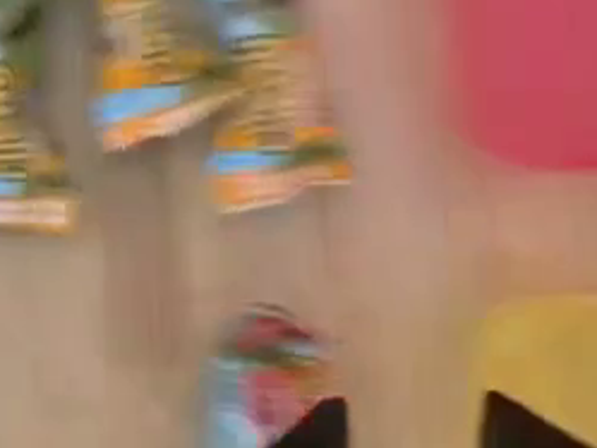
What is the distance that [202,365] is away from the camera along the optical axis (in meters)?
0.25

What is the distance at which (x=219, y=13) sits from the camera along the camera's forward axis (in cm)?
22.4

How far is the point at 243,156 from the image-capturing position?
0.23 meters

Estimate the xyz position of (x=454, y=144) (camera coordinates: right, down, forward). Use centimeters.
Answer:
(5.1, -2.5, 25.3)

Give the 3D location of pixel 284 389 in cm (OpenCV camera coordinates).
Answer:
(-0.4, 5.3, 24.3)

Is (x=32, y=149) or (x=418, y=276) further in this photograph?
(x=418, y=276)

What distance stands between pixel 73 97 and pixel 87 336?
7.3 centimetres

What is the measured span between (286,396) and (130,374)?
0.164 ft

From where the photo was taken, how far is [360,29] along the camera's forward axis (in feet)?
0.82

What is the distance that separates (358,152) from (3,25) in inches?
4.26

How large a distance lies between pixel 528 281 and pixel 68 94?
156 mm

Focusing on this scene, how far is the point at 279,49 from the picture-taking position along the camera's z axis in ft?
0.77

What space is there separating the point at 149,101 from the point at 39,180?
40mm

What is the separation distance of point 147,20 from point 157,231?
0.207 ft

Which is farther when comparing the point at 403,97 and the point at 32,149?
the point at 403,97

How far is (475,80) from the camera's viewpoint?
253 millimetres

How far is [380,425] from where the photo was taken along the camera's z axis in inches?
9.98

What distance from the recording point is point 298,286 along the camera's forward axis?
0.25 metres

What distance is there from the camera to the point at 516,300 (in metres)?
0.26

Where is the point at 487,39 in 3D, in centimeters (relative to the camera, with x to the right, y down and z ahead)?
(6.1, -5.9, 25.3)
